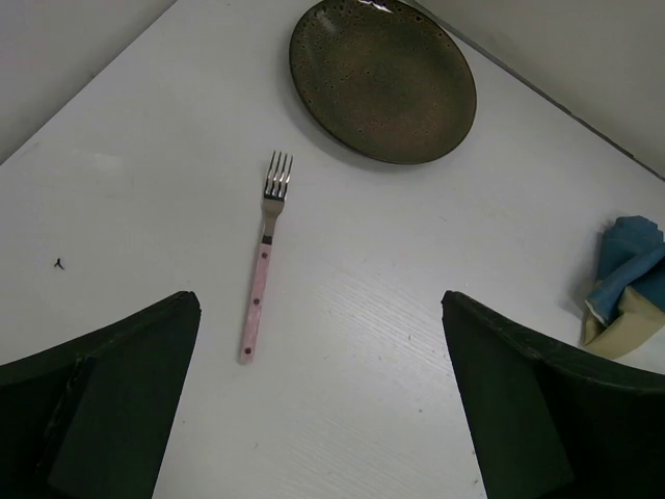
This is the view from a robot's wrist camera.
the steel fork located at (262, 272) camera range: 39.5 cm
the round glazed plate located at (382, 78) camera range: 50.1 cm
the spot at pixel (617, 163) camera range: 58.6 cm
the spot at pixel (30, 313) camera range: 33.7 cm
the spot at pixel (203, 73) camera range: 44.5 cm
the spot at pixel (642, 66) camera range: 51.6 cm
